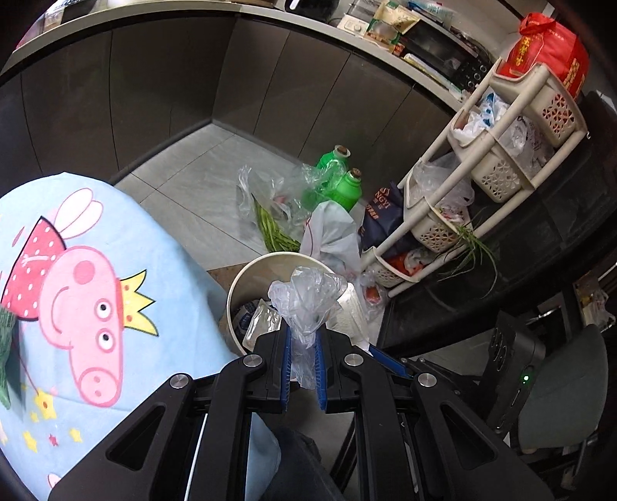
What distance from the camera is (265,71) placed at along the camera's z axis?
900 millimetres

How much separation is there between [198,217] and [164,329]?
0.820 m

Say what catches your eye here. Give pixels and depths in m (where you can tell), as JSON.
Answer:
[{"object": "crumpled clear plastic bag", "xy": [307, 295]}, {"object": "cream basket rack", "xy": [498, 170], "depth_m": 0.426}, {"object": "dark chair", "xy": [559, 393]}, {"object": "white trash bin", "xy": [235, 285], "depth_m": 0.320}]

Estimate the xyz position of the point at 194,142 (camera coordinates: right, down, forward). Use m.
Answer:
(-0.604, -0.654, 1.108)

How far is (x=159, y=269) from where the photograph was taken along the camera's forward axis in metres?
0.194

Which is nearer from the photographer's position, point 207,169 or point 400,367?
point 400,367

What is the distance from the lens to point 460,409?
47 millimetres

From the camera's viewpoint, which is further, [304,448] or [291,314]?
[304,448]

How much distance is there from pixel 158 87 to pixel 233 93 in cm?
48.0

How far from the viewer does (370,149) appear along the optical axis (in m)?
1.042

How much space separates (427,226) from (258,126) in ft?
3.412

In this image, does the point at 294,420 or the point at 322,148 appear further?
the point at 322,148

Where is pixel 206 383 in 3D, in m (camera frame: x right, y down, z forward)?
(-0.033, 0.043, 0.069)

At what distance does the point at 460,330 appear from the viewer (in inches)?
22.16

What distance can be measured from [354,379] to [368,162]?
1202mm

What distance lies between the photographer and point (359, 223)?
4.100ft

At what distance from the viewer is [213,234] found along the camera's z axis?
2.909 feet

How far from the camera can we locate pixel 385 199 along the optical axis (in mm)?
861
